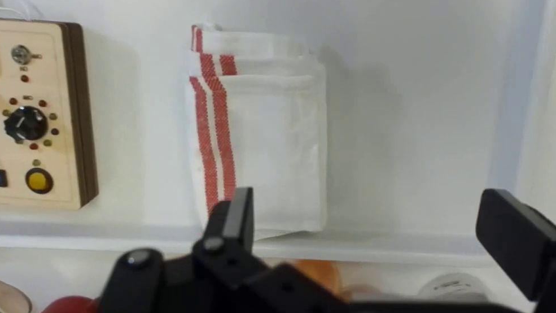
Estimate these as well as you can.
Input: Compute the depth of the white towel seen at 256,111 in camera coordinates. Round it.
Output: roughly 30 centimeters
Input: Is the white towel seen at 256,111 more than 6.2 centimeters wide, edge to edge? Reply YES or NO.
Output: YES
